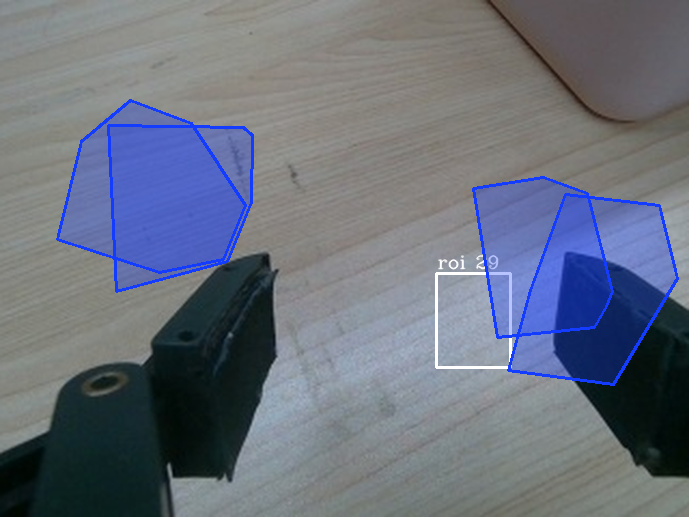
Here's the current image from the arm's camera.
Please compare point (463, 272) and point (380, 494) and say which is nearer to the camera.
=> point (380, 494)
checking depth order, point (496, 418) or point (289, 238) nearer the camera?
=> point (496, 418)
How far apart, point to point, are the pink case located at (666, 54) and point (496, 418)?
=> 141 mm
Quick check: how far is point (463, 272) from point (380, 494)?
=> 81 mm
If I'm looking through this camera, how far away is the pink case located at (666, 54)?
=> 160 mm
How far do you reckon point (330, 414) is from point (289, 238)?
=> 69 mm
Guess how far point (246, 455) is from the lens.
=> 151 mm
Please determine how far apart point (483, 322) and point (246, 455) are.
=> 91 mm
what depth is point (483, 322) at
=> 163 mm
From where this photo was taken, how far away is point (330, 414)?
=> 154 mm
